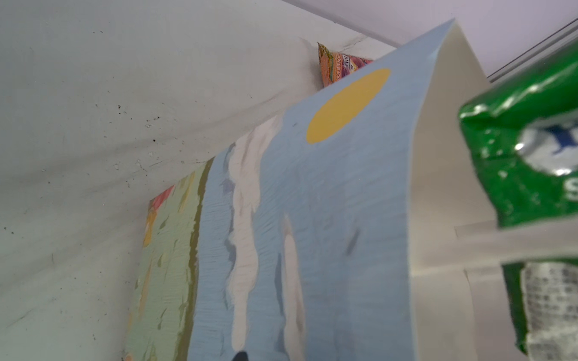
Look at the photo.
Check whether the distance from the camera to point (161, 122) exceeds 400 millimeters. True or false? false
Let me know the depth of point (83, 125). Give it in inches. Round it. It's roughly 12 inches from the lens.
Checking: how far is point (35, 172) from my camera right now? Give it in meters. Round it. 0.27 meters, roughly.
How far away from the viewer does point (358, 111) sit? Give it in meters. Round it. The depth is 0.08 meters.
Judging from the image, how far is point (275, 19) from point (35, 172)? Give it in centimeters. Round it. I'd say 36 centimeters.
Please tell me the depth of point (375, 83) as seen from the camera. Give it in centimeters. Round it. Maybe 8 centimeters.
